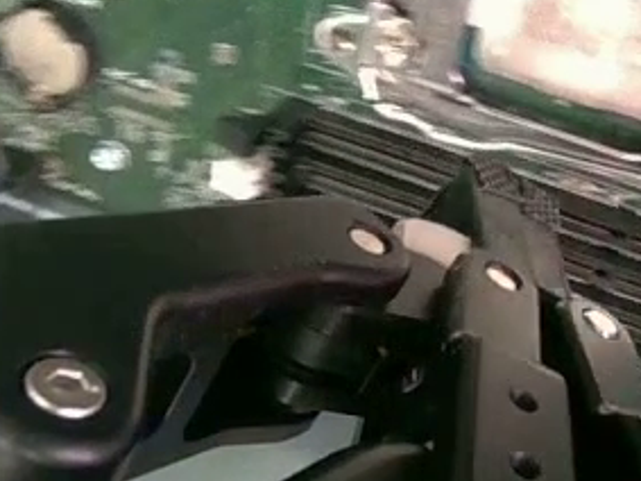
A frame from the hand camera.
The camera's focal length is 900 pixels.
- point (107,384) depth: 7 centimeters.
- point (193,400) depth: 10 centimeters.
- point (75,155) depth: 23 centimeters.
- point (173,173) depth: 22 centimeters.
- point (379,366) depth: 11 centimeters.
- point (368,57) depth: 18 centimeters.
